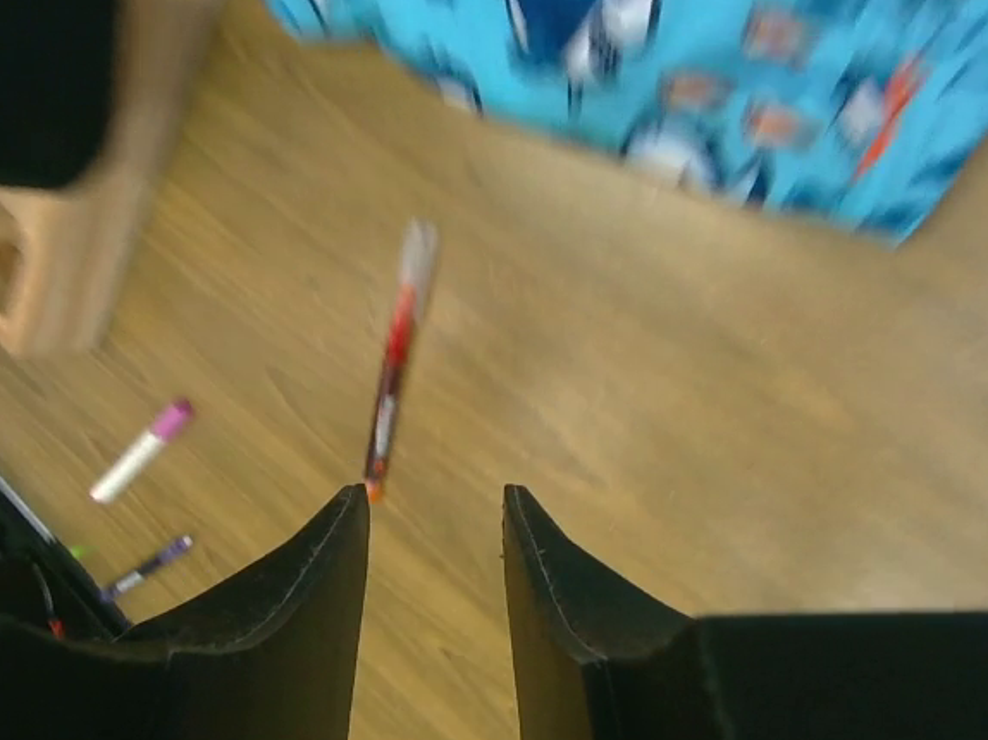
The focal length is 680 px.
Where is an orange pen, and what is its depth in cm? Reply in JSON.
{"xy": [420, 240], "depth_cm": 30.8}
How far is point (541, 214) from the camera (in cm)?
28.3
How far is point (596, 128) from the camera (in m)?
0.236
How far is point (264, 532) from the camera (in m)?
0.402
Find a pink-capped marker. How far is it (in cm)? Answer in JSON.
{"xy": [176, 415], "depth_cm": 40.7}
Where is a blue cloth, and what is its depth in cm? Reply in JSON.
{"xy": [842, 107], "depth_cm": 20.1}
